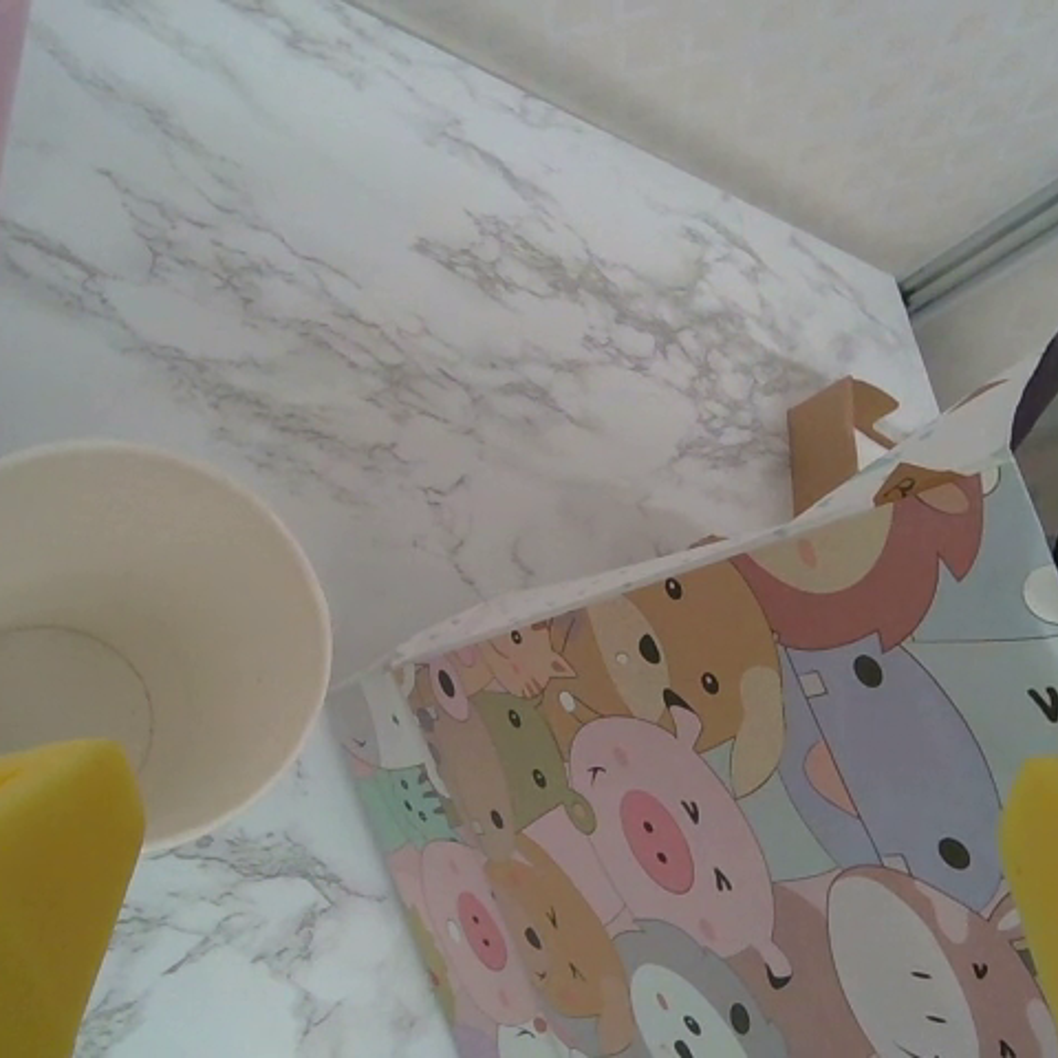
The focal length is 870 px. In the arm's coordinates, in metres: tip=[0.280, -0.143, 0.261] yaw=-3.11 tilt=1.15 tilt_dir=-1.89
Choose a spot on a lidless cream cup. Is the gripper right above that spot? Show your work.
Lidless cream cup: pixel (82, 629)
Spot straight below the gripper: (89, 921)
Gap right in the picture ~ -0.031 m
Gap up in the picture ~ 0.078 m
Picture right, in the arm's axes = (cos(yaw), sin(yaw)) = (cos(-3.11), sin(-3.11)) = (-1.000, -0.032)
Picture up, in the arm's axes = (-sin(yaw), cos(yaw)) = (0.032, -1.000)
Move = gap right * picture right + gap up * picture up = -0.031 * (-1.000, -0.032) + 0.078 * (0.032, -1.000) = (0.033, -0.077) m
Goal = tip + move = (0.280, -0.143) + (0.033, -0.077) = (0.313, -0.220) m
Distance to move = sqrt(0.033**2 + (-0.077)**2) = 0.084 m
Lined up (within 0.02 m)? 0.084 >= 0.02, so no
